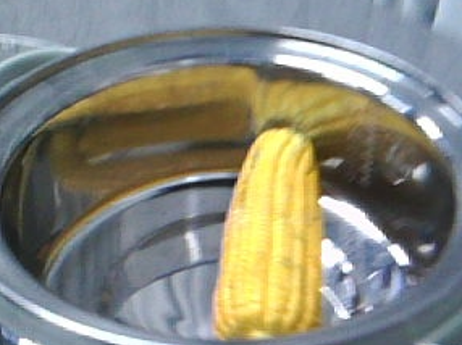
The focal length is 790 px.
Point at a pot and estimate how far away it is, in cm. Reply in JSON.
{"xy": [94, 171], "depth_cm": 42.4}
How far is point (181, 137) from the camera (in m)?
0.45
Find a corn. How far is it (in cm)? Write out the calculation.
Position in the image: (270, 263)
Edges: (224, 232), (321, 234)
Size in pixels = √((321 − 224)² + (234 − 232)²) = 97 px
Real size ≈ 4.6 cm
Distance from the camera = focal length × real size / size in pixels = 790 × 4.6 / 97 = 37.5 cm
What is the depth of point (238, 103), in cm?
45.0
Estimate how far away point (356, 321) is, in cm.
27.9
